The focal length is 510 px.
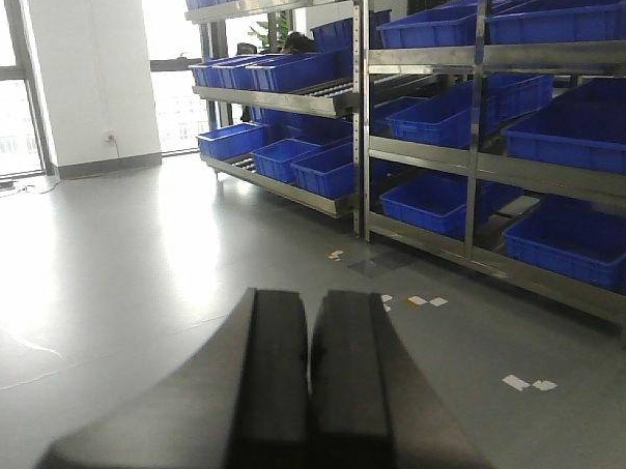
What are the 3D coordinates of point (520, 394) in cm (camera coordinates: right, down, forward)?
(57.6, 44.5, 147.7)

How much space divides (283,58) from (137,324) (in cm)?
190.4

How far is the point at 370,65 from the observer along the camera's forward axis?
2.259 meters

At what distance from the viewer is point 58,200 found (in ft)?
11.557

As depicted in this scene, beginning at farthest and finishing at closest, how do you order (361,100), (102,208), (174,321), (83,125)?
(83,125) → (102,208) → (361,100) → (174,321)

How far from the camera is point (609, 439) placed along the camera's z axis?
4.282 ft

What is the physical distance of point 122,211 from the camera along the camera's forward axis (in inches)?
126.94

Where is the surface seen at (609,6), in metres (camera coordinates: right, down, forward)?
(0.830, -0.639, 1.445)

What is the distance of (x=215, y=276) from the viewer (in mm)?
2259

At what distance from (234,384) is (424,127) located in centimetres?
211.1

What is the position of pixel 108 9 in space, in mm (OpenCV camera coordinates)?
(-1638, -1802, 4020)

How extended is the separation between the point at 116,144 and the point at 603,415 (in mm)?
3974

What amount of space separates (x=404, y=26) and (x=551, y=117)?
2.180 feet

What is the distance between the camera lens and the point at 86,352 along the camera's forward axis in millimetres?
1741

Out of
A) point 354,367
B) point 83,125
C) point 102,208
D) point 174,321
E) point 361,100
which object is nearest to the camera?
point 354,367

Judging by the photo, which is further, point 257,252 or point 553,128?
point 257,252

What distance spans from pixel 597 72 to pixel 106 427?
1.807 metres

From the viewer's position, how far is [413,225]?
7.521 ft

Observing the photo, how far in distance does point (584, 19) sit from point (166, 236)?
2.112 m

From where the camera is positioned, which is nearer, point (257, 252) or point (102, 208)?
point (257, 252)

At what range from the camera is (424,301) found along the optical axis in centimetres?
199.1

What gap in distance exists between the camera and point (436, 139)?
81.22 inches

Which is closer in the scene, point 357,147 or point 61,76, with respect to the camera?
point 357,147
